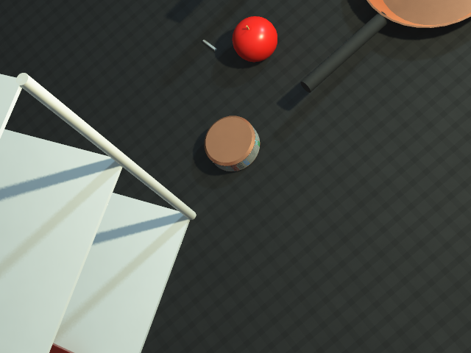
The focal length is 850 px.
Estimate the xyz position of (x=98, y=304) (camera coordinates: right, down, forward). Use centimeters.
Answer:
(-21.7, 20.3, 135.0)

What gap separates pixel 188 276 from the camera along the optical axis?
132.3cm

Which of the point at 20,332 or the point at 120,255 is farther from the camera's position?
the point at 120,255

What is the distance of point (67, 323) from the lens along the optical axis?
4.448ft

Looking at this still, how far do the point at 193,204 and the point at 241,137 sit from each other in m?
0.134

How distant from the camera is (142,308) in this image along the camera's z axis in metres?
1.324

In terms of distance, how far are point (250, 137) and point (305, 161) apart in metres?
0.094

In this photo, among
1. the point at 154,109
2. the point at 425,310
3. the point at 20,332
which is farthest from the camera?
the point at 154,109

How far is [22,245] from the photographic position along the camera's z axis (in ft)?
3.720

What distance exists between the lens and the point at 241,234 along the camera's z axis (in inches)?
51.92

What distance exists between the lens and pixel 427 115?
1.288 meters

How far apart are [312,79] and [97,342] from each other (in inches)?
20.68

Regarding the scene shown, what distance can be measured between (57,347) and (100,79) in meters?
0.477

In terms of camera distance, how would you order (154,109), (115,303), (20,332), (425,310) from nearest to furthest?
(20,332), (425,310), (115,303), (154,109)

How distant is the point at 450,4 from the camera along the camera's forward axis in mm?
1332

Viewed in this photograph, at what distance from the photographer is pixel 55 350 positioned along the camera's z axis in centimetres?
130.2

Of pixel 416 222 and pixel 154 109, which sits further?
pixel 154 109

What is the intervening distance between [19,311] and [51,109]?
0.296 meters

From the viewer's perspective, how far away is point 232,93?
140.7 cm

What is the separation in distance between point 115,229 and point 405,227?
465mm

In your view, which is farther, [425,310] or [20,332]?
[425,310]

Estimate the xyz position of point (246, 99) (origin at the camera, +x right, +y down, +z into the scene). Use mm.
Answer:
(17, -126, 1395)

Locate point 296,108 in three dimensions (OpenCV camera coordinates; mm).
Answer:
(97, -109, 1361)
